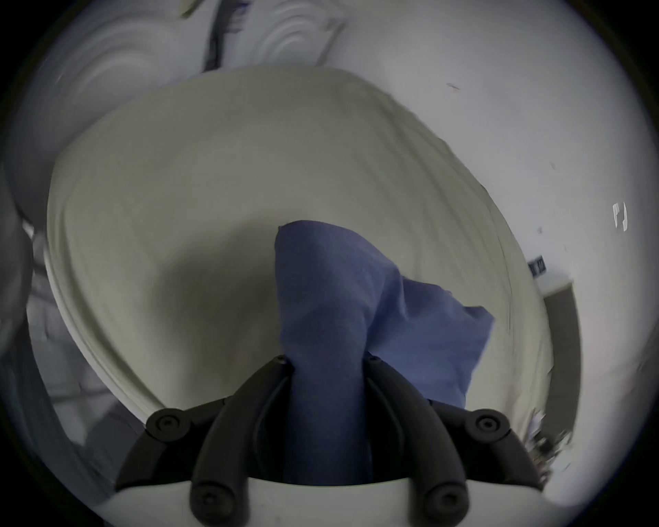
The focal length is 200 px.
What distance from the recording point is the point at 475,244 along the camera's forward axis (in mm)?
495

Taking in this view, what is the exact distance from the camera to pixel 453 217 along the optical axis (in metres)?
0.42

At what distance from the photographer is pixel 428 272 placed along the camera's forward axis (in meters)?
0.28

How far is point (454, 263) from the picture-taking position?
1.161ft

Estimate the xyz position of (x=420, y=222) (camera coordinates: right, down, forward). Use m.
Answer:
(0.156, -0.072, 0.310)

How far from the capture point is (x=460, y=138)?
710 millimetres

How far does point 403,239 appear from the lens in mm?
267

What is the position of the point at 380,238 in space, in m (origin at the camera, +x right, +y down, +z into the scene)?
(0.065, -0.033, 0.243)

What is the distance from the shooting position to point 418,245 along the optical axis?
0.29 metres

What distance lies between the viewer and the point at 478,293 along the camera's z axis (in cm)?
41.6

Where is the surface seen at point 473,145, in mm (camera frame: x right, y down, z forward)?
(730, -605, 691)

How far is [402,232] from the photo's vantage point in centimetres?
27.1
